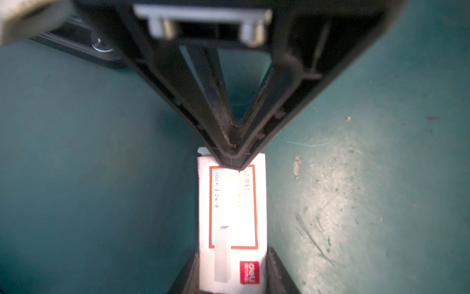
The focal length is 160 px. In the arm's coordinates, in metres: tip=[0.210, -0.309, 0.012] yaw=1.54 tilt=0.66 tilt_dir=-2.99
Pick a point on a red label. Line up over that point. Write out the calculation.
Red label: at (248, 266)
Spot straight below the gripper: (230, 253)
Offset right in the picture ≈ 0.011 m
Offset up in the picture ≈ -0.003 m
Picture right, in the arm's axes = (cos(yaw), sin(yaw)) = (cos(1.54), sin(1.54)) = (0.031, 1.000)
Picture up, in the arm's axes = (-sin(yaw), cos(yaw)) = (-1.000, 0.031)
Move = offset right · picture right + offset up · picture up = 0.011 · (0.031, 1.000) + (-0.003) · (-1.000, 0.031) = (0.003, 0.011) m
New position = tip + move = (0.210, -0.309) + (0.003, 0.011) = (0.213, -0.298) m
Length of the move = √(0.003² + 0.011²) = 0.011 m
Lined up before moving (within 0.02 m)? 0.011 < 0.02, so yes
